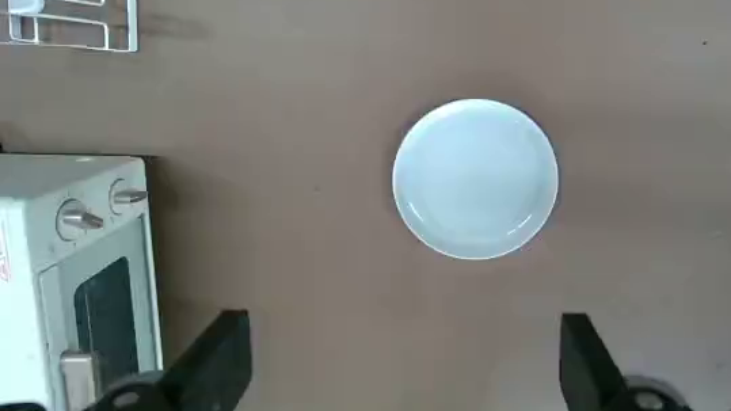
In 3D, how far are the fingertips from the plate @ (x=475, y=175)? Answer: 17.5 in
